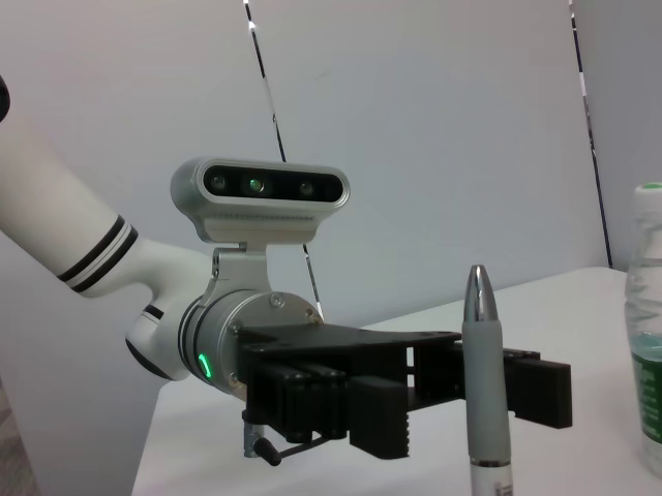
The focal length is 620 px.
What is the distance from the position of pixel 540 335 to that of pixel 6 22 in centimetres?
66.8

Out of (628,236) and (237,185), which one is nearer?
(237,185)

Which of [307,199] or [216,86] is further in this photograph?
[216,86]

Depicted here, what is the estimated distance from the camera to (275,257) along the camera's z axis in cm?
78.3

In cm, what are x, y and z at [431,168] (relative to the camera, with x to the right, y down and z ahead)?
(11.8, -10.2, 78.9)

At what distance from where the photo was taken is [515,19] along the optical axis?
771 mm

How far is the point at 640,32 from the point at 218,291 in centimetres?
56.5

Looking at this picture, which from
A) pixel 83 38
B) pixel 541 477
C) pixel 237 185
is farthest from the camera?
pixel 83 38

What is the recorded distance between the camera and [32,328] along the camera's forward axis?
0.743 meters

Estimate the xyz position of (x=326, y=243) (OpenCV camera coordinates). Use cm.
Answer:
(-1.4, -0.8, 78.8)

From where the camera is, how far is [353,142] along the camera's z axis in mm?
771

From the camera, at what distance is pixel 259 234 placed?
0.344 meters

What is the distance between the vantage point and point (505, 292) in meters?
0.804

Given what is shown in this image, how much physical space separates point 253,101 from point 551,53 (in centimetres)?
37.3

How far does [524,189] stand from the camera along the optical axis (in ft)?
2.655

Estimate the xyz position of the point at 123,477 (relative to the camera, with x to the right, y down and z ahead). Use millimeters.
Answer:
(-267, 285, 789)

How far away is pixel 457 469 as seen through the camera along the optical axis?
43.7 centimetres

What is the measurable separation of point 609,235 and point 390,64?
36.4cm

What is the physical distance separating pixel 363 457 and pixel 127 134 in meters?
0.470

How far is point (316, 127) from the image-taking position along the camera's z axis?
0.762 meters

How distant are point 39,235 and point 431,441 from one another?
320mm

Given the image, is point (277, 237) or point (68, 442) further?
point (68, 442)

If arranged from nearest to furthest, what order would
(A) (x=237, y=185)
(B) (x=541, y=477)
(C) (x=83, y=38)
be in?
(A) (x=237, y=185) → (B) (x=541, y=477) → (C) (x=83, y=38)
